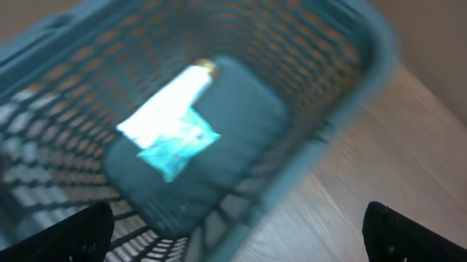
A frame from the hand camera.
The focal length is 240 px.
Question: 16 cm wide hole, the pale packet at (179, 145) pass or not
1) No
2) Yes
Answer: 2

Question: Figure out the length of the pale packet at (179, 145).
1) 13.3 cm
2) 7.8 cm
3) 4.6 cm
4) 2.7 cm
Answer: 1

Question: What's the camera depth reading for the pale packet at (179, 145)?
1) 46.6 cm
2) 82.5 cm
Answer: 1

